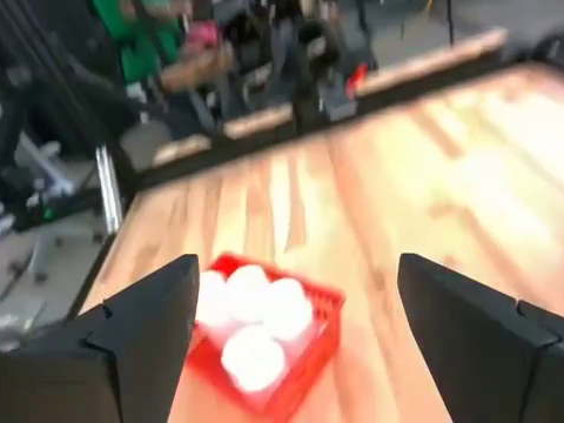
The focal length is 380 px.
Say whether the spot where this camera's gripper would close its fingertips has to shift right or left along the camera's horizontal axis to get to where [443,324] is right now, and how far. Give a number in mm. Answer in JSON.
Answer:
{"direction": "right", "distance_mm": 28}

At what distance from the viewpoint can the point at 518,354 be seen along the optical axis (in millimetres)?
64

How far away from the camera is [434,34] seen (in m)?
3.237

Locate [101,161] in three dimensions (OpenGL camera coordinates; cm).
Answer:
(-31.7, 8.8, -66.3)

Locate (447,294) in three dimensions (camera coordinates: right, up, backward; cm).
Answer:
(3.6, -1.8, -8.4)

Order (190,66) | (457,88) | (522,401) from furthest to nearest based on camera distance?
1. (190,66)
2. (457,88)
3. (522,401)

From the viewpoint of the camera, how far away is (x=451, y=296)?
0.082 meters

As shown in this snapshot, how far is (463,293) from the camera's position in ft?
0.265

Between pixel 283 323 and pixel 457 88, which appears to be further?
pixel 457 88

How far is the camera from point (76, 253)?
2.397 m

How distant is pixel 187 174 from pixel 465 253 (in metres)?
0.514

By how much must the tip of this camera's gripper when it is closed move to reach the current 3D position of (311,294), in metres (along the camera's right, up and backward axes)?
(0.017, -0.051, -0.211)

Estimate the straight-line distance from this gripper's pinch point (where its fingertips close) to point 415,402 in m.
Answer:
0.227

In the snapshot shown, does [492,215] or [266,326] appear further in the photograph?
[492,215]

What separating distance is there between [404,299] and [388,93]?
63.5 cm

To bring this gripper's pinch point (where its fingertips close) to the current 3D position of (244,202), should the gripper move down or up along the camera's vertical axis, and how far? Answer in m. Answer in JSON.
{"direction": "up", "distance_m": 0.031}

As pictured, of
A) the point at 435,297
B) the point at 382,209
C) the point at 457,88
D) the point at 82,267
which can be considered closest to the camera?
the point at 435,297

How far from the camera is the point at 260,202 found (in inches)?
22.14

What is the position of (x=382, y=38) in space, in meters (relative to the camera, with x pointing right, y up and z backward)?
(0.896, 1.549, -3.428)

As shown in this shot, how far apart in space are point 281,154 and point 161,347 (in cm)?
59.9

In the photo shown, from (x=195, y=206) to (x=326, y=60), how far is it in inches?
12.25

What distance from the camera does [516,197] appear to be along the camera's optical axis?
1.330 ft

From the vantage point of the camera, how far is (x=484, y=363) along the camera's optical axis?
73mm

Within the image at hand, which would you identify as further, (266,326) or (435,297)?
(266,326)

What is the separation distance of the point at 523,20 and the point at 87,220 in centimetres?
368.7

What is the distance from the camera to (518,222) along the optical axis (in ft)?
1.243

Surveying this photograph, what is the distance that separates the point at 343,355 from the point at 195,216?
344 mm
